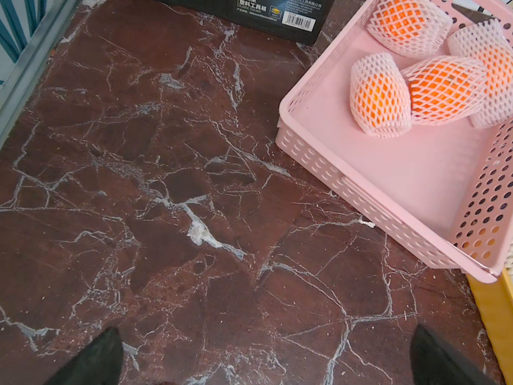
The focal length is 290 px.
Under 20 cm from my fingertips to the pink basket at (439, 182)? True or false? false
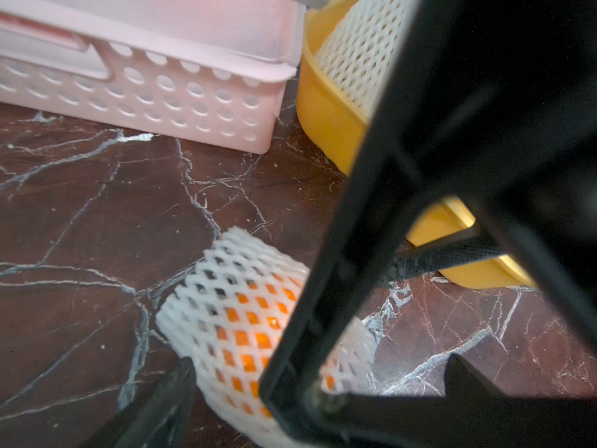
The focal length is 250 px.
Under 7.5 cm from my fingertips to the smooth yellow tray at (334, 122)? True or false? false
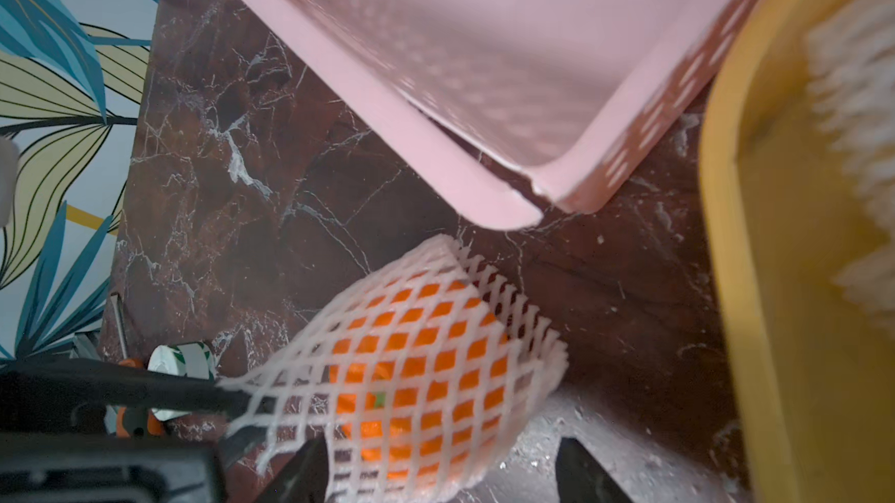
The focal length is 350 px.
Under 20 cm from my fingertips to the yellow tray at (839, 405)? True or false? true
